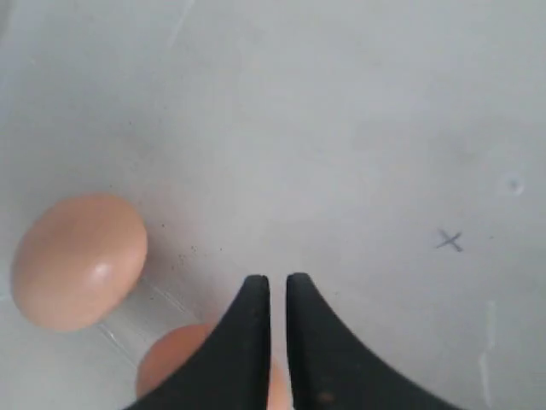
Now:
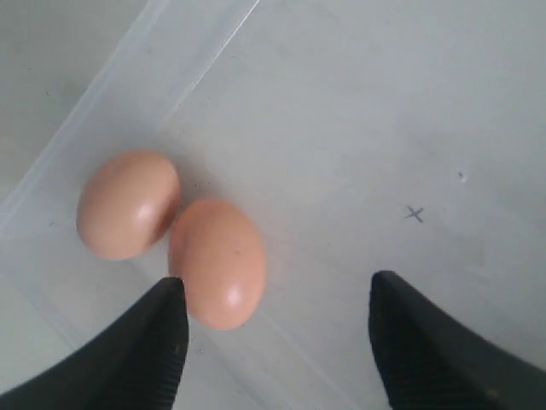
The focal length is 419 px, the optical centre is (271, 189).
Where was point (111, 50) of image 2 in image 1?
[50, 65]
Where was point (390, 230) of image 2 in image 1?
[419, 264]
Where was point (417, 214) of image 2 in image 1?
[454, 241]
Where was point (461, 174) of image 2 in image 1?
[512, 183]
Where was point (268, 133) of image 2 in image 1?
[247, 149]
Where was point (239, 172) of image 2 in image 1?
[217, 202]
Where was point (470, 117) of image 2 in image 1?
[519, 102]
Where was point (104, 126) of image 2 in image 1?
[54, 158]
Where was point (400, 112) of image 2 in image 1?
[418, 105]
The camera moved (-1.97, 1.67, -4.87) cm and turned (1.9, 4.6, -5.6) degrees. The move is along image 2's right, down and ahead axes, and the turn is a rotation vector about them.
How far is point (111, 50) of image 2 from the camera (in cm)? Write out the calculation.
Match in image 1: (50, 65)
Lens distortion: small
With the camera's turn undone = (50, 65) rotated by (-1.9, -4.6, 5.6) degrees = (21, 51)
Shift in x = 21 - 111 = -90 px
Pixels from centre = 21 - 271 = -250 px
Depth = (focal length * move right - pixels from centre * move ahead) / shift = (419 * (-1.97) - (-250) * (-4.87)) / (-90) = (-825.43 - 1217.5) / (-90) = -2042.93 / (-90) = 22.7 cm
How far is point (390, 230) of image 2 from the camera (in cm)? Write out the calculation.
Match in image 1: (419, 264)
Lens distortion: small
With the camera's turn undone = (419, 264) rotated by (-1.9, -4.6, 5.6) degrees = (375, 289)
Shift in y = 289 - 230 = 59 px
Pixels from centre = 289 - 189 = 100 px
Depth = (focal length * move down - pixels from centre * move ahead) / shift = (419 * 1.67 - 100 * (-4.87)) / 59 = (699.73 - (-487)) / 59 = 1186.73 / 59 = 20.1 cm
